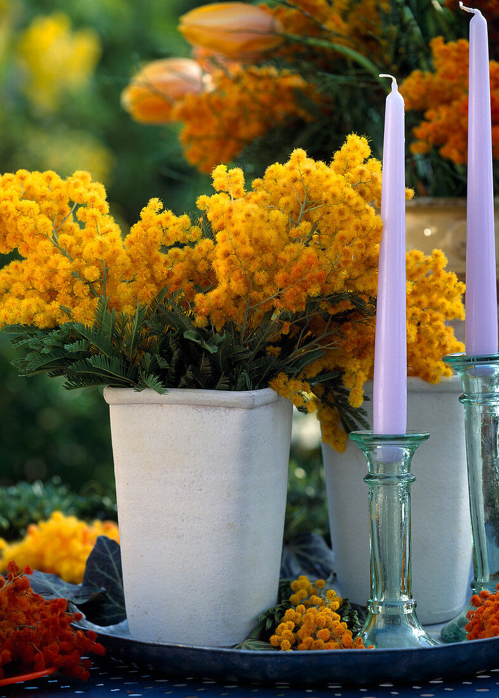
* **est. distance the white ceramic pot seen at [200, 509] to the pot rim seen at [192, 398]:** 0.077 m
* **distance from camera to the glass candlestick seen at [389, 540]:** 0.728 m
* **closest to lens, the pot rim seen at [192, 398] or the surface at [435, 234]:** the pot rim seen at [192, 398]
